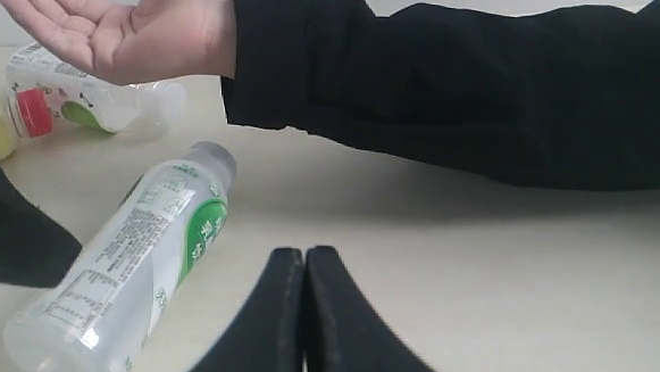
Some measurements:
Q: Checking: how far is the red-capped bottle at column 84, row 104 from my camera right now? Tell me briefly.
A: I'd estimate 45.8 centimetres.
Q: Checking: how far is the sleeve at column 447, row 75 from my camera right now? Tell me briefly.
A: I'd estimate 30.6 centimetres.
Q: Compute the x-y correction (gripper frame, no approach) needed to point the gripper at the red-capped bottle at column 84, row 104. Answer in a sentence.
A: It's 17.1 centimetres left and 6.4 centimetres down in the gripper's frame.
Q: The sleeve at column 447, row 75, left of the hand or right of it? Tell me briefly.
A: It's right for the sleeve at column 447, row 75.
